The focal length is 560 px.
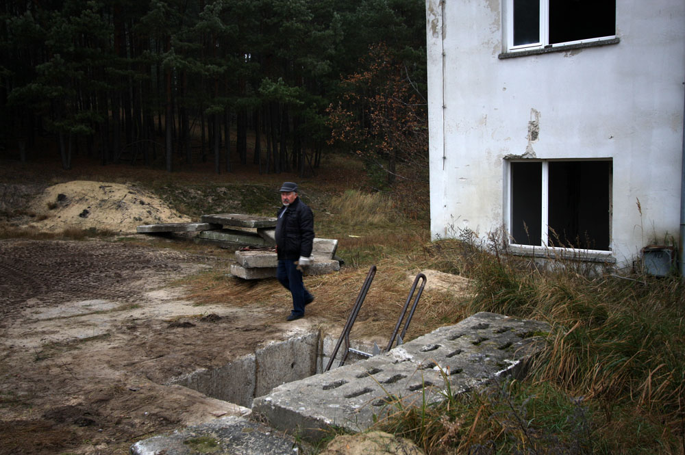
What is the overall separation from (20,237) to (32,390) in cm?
1122

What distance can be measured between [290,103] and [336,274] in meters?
18.2

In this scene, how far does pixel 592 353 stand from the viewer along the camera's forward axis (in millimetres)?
4715

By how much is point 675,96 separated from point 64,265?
36.4ft

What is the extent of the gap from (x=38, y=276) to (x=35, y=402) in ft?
21.0

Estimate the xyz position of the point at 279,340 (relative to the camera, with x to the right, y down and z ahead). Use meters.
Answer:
(-0.75, 1.35, 6.66)

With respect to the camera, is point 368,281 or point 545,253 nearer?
point 368,281

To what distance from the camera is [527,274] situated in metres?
6.68

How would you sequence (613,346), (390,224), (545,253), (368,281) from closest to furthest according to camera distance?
(613,346)
(368,281)
(545,253)
(390,224)

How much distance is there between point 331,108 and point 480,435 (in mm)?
24612

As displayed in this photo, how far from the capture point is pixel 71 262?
458 inches

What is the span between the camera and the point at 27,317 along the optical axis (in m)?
7.70

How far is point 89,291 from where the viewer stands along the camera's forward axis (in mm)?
9367

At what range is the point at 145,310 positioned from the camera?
8.16 metres

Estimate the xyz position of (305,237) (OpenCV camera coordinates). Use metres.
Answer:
(-0.49, 0.13, 7.48)

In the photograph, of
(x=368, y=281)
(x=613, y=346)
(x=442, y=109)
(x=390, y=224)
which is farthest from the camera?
(x=390, y=224)

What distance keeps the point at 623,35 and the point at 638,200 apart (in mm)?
2222

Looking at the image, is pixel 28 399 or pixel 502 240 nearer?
pixel 28 399

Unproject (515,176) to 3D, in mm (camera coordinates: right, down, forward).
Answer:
(2865, -840, 9234)

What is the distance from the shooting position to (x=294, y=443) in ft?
11.8

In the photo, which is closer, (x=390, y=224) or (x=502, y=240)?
(x=502, y=240)

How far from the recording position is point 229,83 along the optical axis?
2820 centimetres

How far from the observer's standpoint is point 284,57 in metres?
26.6
